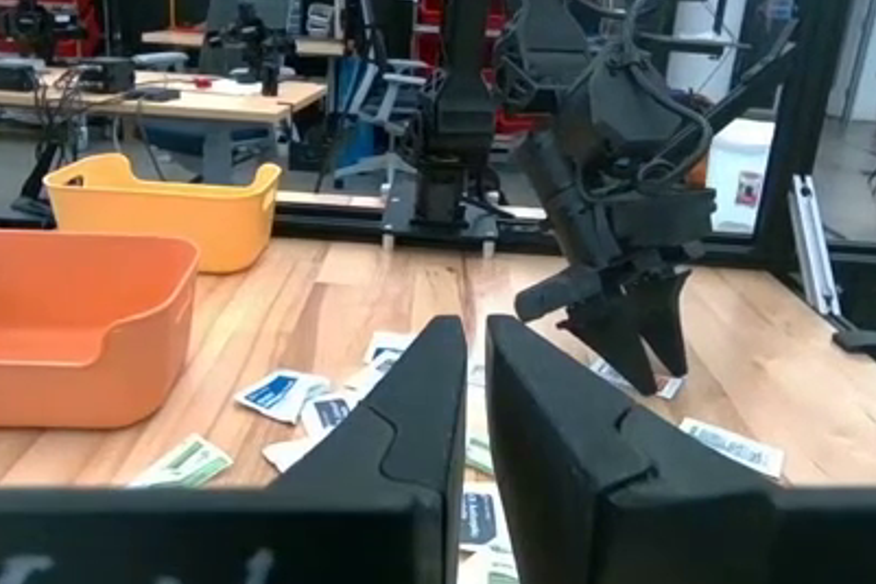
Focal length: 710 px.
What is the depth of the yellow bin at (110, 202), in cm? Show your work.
True size ~ 19.2 cm
Edges: (53, 205), (271, 221)
Size in the image = sqrt((271 - 53)**2 + (221 - 205)**2) = 219 px
Distance = focal length * true size / size in the image = 710 * 19.2 / 219 = 62.2 cm
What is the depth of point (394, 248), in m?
0.757
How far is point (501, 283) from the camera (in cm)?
68.1
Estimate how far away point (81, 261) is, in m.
0.510
